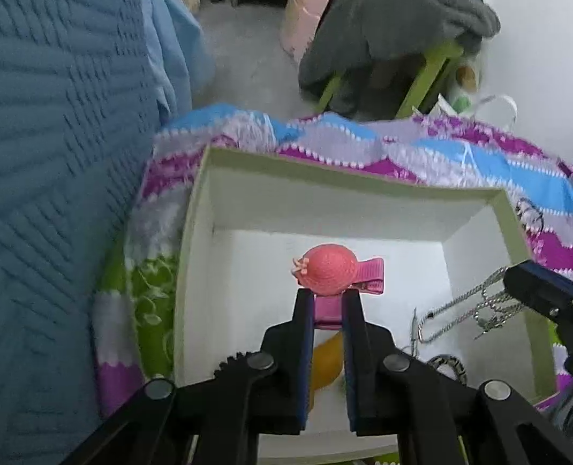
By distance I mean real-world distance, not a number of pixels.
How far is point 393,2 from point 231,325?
713 millimetres

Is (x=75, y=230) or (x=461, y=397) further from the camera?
(x=75, y=230)

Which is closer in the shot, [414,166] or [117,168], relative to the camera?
[117,168]

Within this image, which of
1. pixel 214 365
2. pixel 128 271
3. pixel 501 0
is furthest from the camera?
pixel 501 0

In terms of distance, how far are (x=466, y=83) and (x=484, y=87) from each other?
7.0 centimetres

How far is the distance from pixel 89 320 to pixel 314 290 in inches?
4.96

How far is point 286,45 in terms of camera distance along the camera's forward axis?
3.554ft

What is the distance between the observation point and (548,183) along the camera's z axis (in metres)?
0.402

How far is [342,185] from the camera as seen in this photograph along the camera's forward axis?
0.223m

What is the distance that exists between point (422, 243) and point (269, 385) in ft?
0.925

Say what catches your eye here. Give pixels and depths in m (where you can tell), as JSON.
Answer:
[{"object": "coral hat ornament", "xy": [331, 271], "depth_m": 0.123}, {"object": "chain", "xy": [469, 309]}, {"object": "open white box", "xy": [202, 236]}, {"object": "green stool", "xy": [429, 78], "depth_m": 0.671}]

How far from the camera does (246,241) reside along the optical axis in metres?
0.289

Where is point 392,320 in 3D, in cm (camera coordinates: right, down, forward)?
(9.3, 8.0, 27.8)

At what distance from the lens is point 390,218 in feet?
0.871

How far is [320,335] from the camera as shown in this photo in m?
0.256

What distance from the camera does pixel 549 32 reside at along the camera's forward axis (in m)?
0.501

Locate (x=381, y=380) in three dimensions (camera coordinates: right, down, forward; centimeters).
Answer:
(2.3, 3.8, 7.5)

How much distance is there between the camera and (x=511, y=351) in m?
0.209
